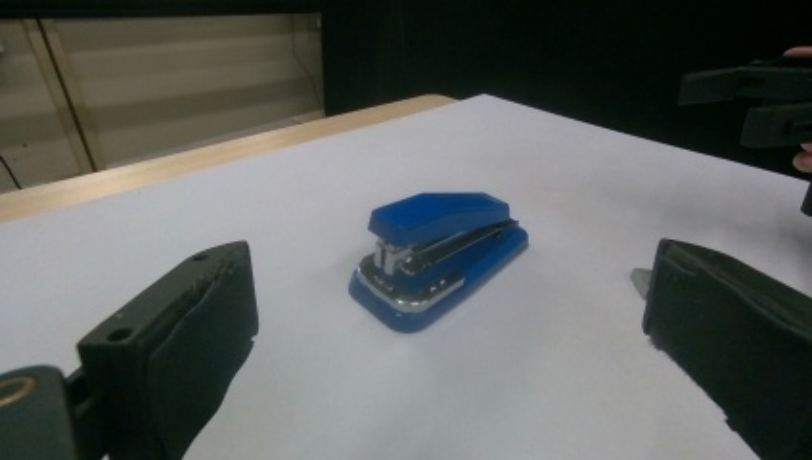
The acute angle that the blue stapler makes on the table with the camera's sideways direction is 44 deg.
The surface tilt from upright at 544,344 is 90 deg.
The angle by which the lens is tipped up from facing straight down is 57 deg.
